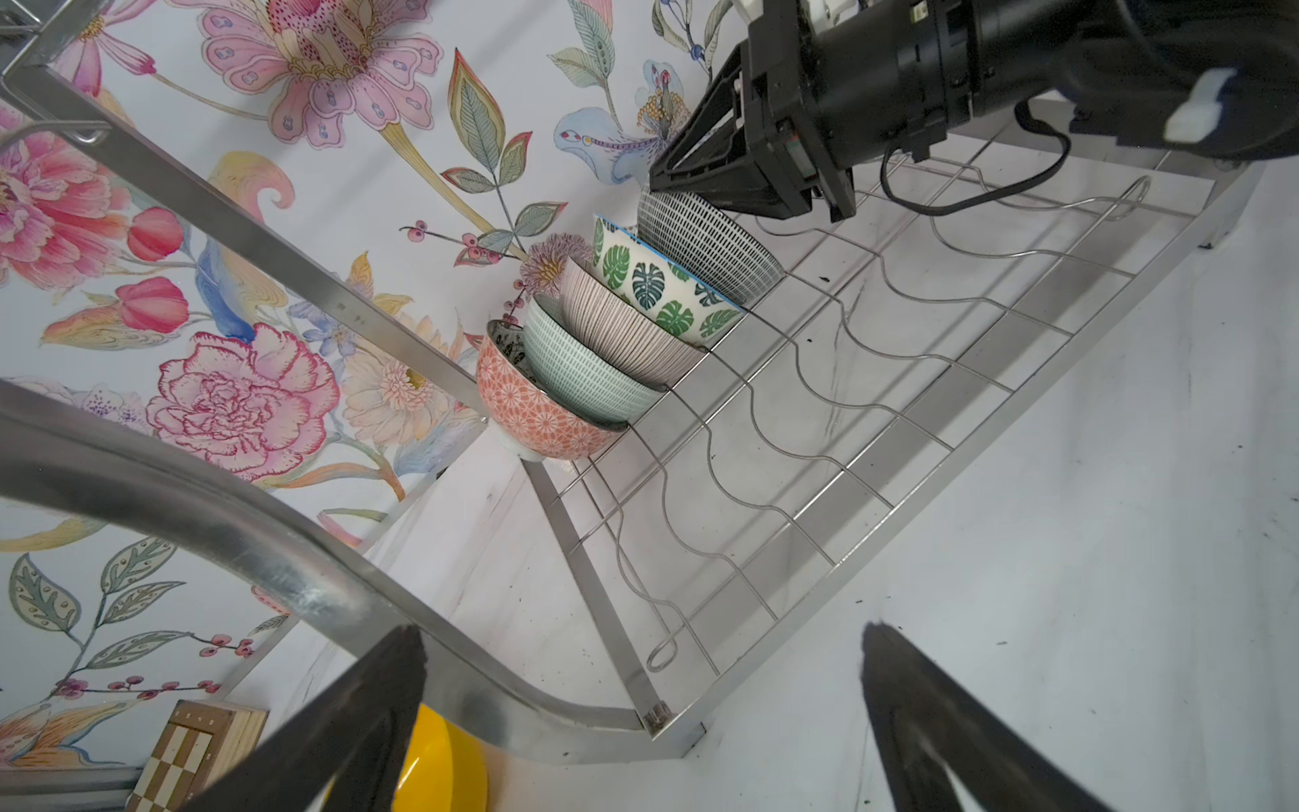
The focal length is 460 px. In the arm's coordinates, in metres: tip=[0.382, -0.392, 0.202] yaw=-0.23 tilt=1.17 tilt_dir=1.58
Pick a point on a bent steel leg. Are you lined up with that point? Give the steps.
Bent steel leg: pixel (281, 555)
Where the gripper would land if it went straight down: (823, 716)
Error right in the image ≈ -0.098 m
Error up in the image ≈ 0.027 m
Image right, in the arm's axes = (cos(yaw), sin(yaw)) = (cos(-0.23), sin(-0.23)) = (0.974, -0.228)
Image up, in the arm's axes = (-sin(yaw), cos(yaw)) = (0.228, 0.974)
Move = error right * image right + error up * image up = -0.098 * (0.974, -0.228) + 0.027 * (0.228, 0.974) = (-0.089, 0.049) m
Target = tip + move = (0.382, -0.392) + (-0.089, 0.049) = (0.293, -0.343) m
Length of the move = sqrt((-0.089)^2 + 0.049^2) = 0.102 m
Lined up (within 0.02 m)? 0.102 >= 0.02, so no
